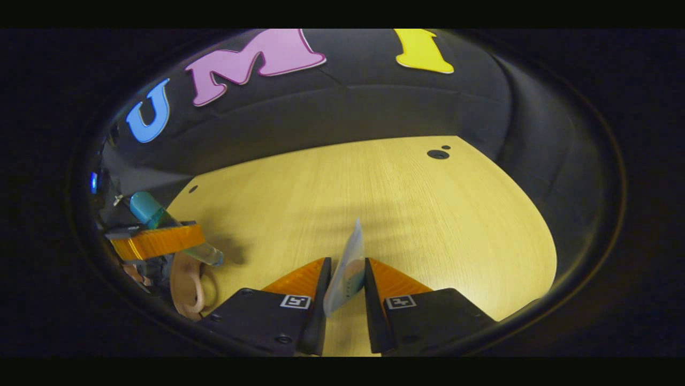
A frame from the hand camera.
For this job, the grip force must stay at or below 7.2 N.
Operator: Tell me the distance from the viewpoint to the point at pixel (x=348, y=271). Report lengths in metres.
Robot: 0.115 m.
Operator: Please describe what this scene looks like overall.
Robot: A gripper with orange fingers holds a thin, pale item above a light wooden table, seen through a wide round lens. Large colourful letters stand out against a dark backdrop behind the table. A few other things, including a teal and clear container, are at the left.
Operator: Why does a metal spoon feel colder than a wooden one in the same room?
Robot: Metal carries heat away from your hand faster than wood does.
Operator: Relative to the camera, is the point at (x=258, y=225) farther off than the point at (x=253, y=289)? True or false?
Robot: True.
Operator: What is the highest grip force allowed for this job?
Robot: 7.2 N
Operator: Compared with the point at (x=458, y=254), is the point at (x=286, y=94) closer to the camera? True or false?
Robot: False.
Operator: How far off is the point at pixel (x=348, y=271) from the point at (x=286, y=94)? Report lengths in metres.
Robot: 0.441 m.
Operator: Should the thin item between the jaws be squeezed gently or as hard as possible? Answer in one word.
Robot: Gently
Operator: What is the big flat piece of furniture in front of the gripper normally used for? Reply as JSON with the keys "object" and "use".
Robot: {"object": "table", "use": "holding things on its flat top while people work or eat"}
